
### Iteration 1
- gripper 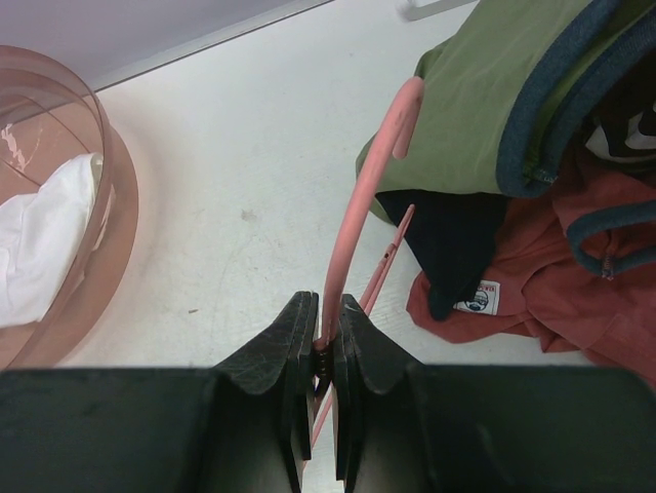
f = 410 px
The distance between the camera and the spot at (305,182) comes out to 48.5 centimeters.
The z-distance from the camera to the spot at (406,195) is 38.0 centimeters.

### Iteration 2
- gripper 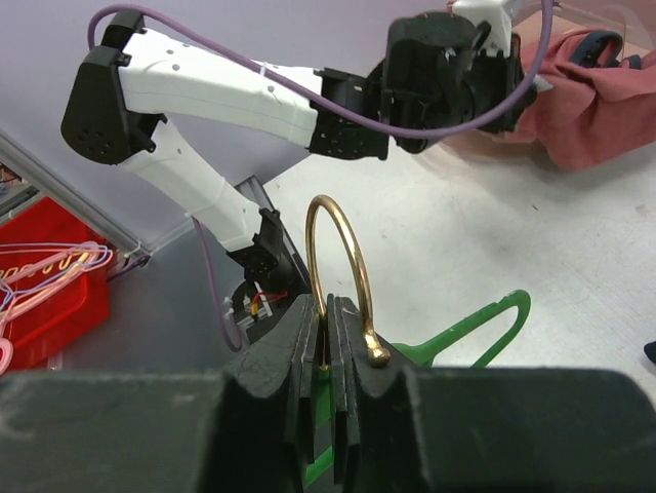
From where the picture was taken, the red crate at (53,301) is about 77.0 centimeters away.
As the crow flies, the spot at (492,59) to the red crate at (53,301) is 83.9 centimeters.
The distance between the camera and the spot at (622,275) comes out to 50.3 centimeters.
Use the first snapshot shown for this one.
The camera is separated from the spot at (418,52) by 49.5 centimeters.

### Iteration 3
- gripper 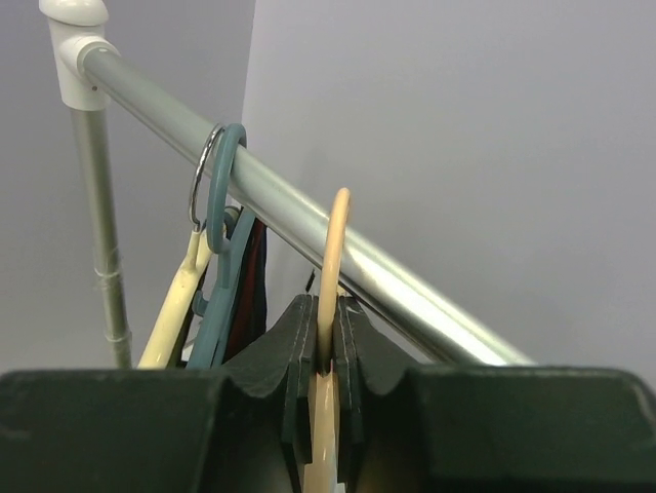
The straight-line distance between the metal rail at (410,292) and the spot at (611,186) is 31.7 centimeters.
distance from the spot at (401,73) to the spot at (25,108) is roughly 37.2 centimeters
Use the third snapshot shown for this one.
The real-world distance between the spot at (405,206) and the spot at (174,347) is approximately 33.1 centimeters.
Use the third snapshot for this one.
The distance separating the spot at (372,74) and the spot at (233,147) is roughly 33.3 centimeters.
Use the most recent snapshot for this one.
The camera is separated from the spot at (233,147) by 18.1 centimeters.
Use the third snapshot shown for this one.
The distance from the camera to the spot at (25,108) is 37.0 centimeters.
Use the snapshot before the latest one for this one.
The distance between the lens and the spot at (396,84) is 34.8 centimeters.
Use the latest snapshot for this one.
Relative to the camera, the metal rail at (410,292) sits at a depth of 13.5 centimeters.
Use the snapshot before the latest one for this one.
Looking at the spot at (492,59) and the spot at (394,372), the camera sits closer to the spot at (394,372).
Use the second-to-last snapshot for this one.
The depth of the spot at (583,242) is 54.4 centimeters.
